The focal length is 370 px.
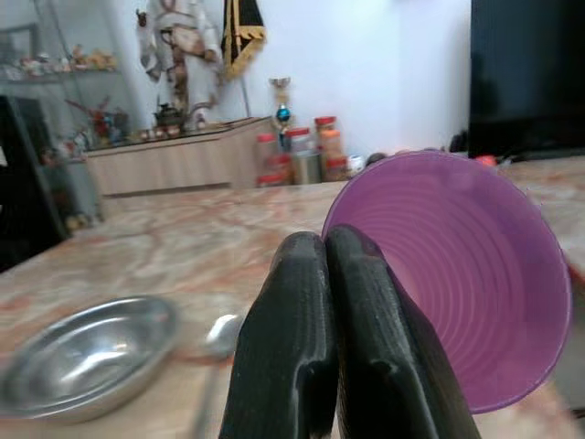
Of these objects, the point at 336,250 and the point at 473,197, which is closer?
the point at 336,250

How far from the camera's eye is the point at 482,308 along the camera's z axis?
0.441 feet

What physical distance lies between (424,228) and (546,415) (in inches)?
9.80

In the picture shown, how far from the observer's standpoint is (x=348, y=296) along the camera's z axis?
0.220 ft

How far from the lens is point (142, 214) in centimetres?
98.9

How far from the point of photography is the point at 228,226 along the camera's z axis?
0.81 meters

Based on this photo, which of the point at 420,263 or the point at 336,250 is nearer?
the point at 336,250

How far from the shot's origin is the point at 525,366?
106 millimetres

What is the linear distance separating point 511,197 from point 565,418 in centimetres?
25.8

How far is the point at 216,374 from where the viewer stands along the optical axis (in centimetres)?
35.5

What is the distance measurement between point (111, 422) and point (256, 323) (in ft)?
1.08

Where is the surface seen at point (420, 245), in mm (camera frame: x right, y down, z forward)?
(51, 12, 152)

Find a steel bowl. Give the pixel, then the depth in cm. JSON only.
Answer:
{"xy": [88, 352], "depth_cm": 38.1}

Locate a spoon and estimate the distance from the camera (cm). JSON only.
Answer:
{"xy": [218, 337], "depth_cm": 39.4}

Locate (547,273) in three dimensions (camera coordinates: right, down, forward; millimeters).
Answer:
(80, 18, 117)

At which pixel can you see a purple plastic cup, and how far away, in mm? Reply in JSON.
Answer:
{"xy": [457, 293], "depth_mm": 145}

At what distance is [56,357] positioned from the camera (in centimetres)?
36.2

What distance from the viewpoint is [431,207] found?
0.474 feet

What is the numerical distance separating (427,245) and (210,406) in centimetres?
26.3

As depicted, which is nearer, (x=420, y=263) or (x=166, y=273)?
(x=420, y=263)
